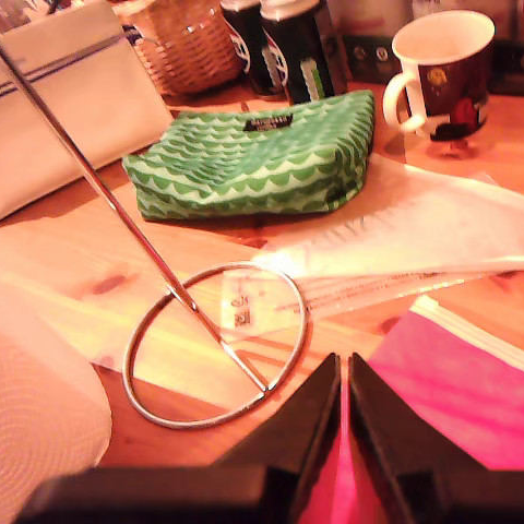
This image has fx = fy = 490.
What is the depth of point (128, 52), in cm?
50.3
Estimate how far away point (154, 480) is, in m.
0.056
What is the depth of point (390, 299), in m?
0.342
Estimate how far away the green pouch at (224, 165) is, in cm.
42.5
